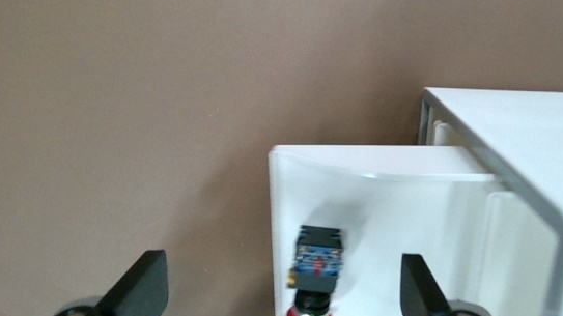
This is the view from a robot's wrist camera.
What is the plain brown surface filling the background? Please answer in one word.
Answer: Wall
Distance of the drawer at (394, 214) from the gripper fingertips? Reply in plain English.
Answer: The fingertips are 14.5 cm from the drawer at (394, 214).
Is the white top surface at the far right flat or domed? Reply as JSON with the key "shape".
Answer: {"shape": "flat"}
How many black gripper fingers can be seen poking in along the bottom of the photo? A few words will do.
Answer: Two gripper fingers
